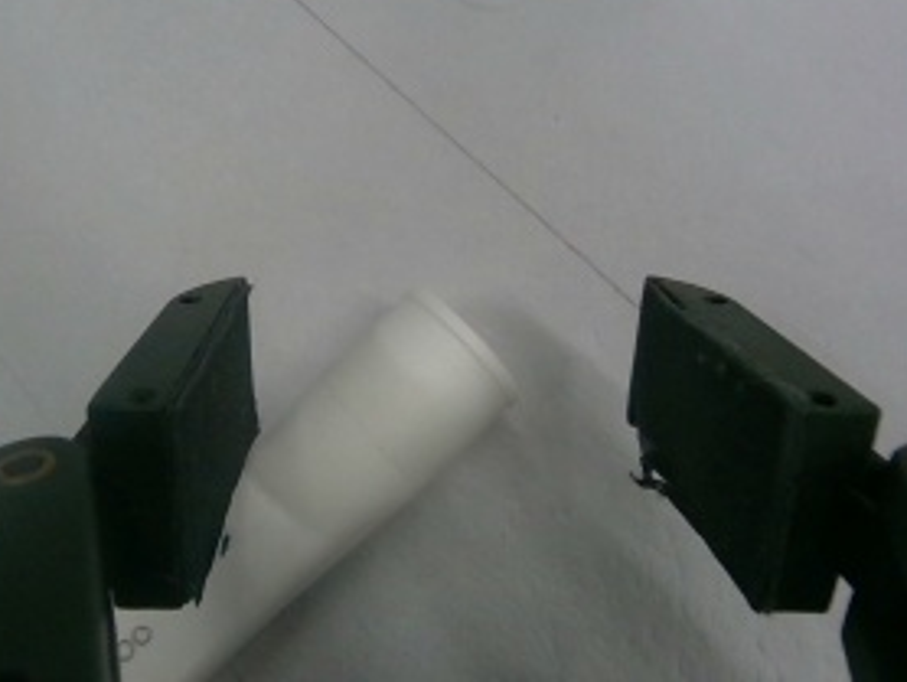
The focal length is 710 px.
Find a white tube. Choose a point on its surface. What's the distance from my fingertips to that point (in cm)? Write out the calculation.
Where the fingertips would meet: pixel (436, 330), depth ~ 11.2 cm
White tube: pixel (419, 389), depth ~ 10.3 cm
Forward = object depth - fingertip depth = 10.3 - 11.2 = -0.9 cm
Right of the fingertips ~ -0.3 cm
Down from the fingertips ~ 0.8 cm
Total distance = sqrt(forward**2 + right**2 + down**2) = sqrt((-0.9)**2 + (-0.3)**2 + 0.8**2) = 1.2 cm
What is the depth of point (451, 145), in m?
0.140
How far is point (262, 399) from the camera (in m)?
0.129
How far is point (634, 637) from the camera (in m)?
0.112
